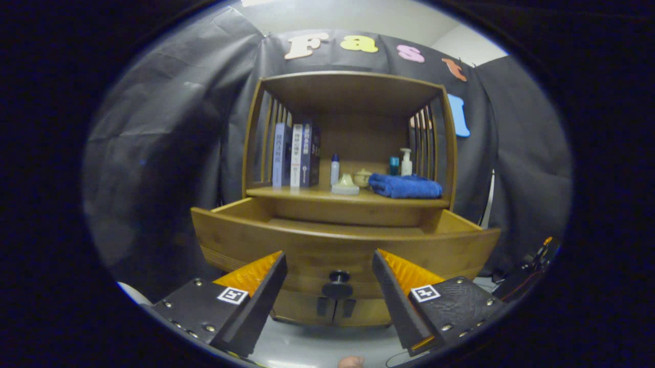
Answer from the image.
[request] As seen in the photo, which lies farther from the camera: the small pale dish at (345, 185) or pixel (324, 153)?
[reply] Pixel (324, 153)
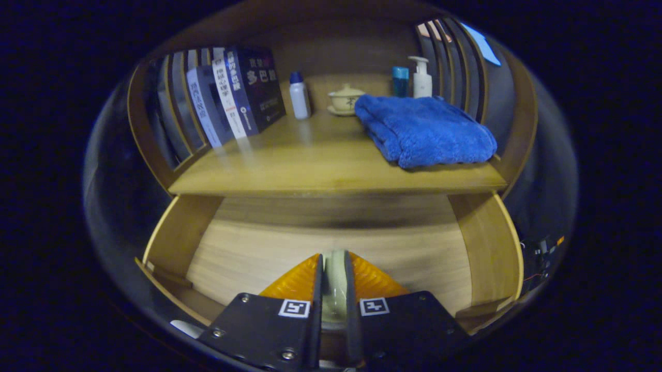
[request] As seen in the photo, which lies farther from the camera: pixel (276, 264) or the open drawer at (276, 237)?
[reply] The open drawer at (276, 237)
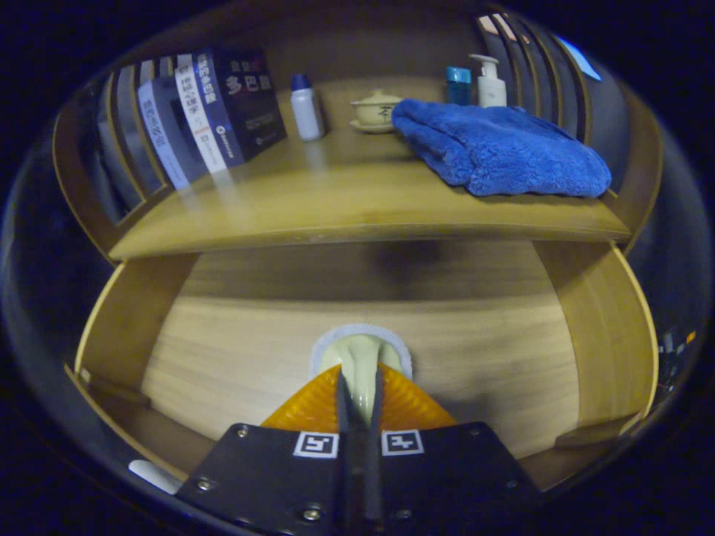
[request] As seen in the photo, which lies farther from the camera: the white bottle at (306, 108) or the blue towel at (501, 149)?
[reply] The white bottle
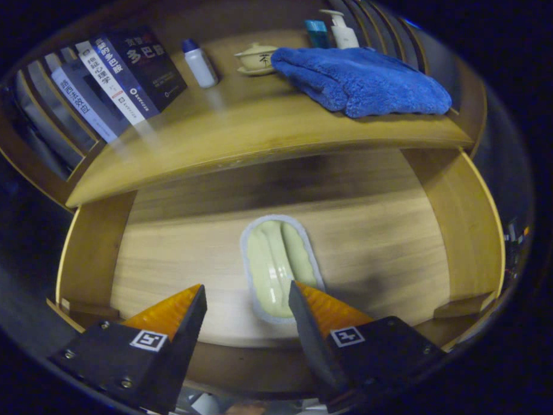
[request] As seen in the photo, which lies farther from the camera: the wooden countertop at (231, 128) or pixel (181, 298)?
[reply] The wooden countertop at (231, 128)
